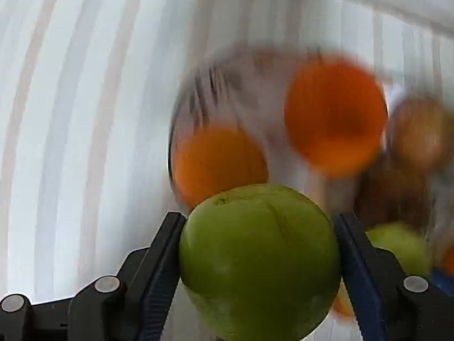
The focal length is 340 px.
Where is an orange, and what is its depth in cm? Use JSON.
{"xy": [218, 160], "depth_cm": 20.2}
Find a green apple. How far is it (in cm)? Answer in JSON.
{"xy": [261, 269], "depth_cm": 8.0}
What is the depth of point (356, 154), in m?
0.225
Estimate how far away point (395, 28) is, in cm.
33.6
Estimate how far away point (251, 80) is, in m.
0.267
